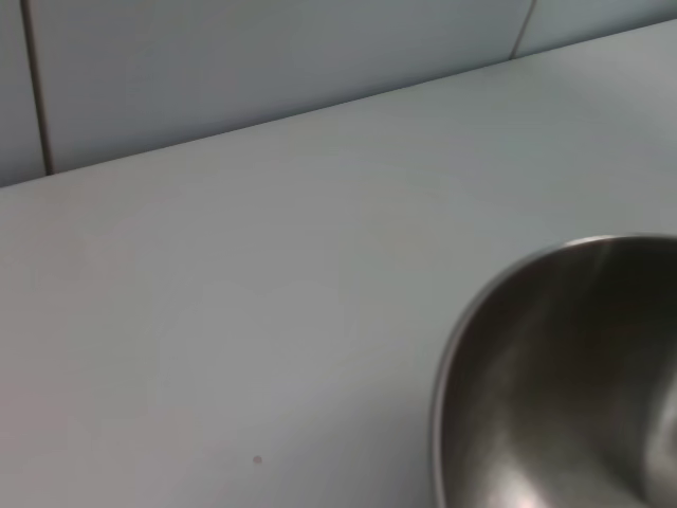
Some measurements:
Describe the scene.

A round, hollow metal container, only partly in view, is at the lower right above a plain white surface. Behind the surface is a wall of pale tiles with dark grout lines. A tiny dark speck is visible on the otherwise empty surface.

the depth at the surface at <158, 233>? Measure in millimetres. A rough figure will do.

341 millimetres

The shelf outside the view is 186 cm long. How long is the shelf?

186 cm

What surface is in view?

It is a smooth, plain white surface that meets a tiled wall.

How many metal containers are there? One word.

One

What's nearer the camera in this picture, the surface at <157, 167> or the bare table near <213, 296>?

The bare table near <213, 296>

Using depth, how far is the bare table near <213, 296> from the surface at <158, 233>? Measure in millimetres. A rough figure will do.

52 millimetres

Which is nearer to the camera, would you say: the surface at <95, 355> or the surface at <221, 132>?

The surface at <95, 355>

